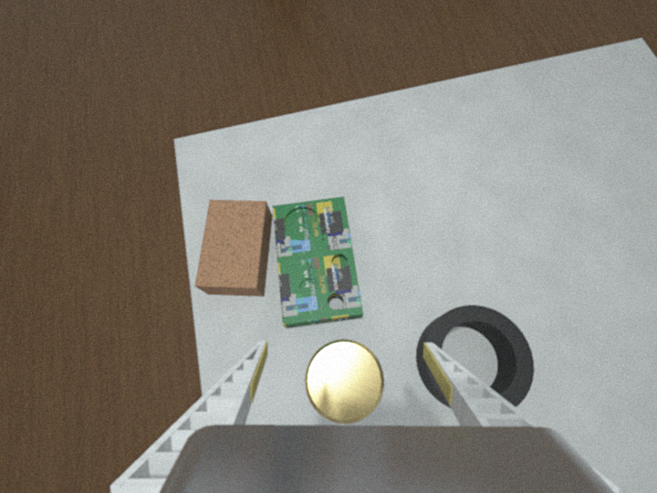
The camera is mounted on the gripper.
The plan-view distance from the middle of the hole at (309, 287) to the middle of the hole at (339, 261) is 1.9 inches.
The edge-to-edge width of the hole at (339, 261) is 0.8 inches.
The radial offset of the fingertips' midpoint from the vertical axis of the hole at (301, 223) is 6.9 inches.
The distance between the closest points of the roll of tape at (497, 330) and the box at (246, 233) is 7.6 inches.
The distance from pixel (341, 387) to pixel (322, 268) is 5.2 inches.
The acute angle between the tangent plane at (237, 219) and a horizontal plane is 0°.
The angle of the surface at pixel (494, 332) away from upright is 1°.
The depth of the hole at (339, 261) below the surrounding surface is 0.5 inches.
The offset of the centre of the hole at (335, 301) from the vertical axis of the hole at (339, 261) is 1.9 inches.
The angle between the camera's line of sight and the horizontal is 70°.
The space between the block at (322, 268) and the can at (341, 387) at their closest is 1.0 inches.
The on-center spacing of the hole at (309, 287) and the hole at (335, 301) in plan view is 1.4 inches.
